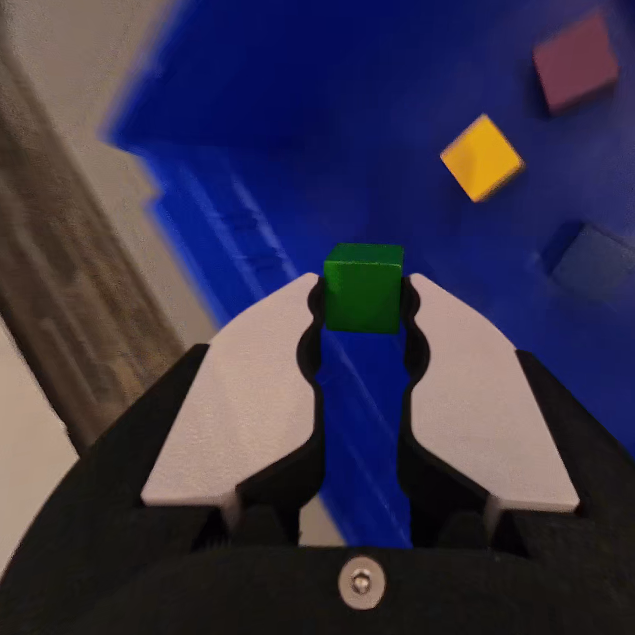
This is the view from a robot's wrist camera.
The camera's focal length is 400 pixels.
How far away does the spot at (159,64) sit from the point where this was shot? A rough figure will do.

It's roughly 15 centimetres from the lens.

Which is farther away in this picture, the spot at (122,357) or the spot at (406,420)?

The spot at (122,357) is further.

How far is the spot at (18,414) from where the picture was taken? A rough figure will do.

It's roughly 222 centimetres from the lens.

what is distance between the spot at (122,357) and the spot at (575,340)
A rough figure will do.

Roughly 194 centimetres in a straight line.

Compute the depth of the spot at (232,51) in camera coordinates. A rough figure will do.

Maybe 16 centimetres.

